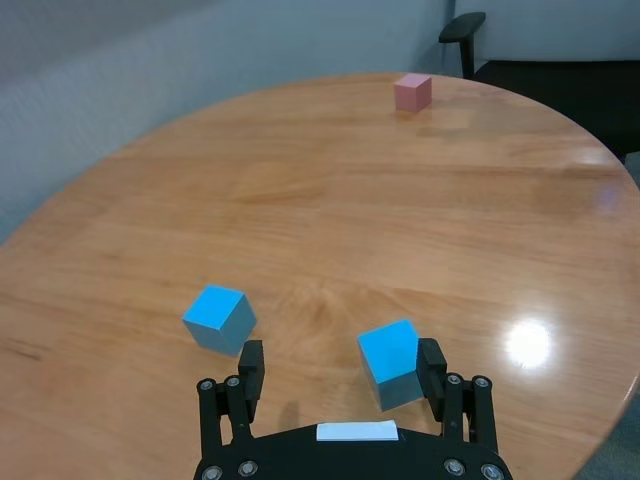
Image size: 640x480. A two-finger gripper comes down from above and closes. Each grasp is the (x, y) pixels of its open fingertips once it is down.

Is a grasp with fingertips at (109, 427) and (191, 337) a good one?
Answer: No

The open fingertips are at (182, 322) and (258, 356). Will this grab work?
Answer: Yes

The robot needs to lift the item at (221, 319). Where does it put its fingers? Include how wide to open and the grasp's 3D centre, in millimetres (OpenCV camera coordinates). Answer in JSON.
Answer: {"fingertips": [[186, 352], [266, 308]], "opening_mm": 58, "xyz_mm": [-58, 57, 259]}

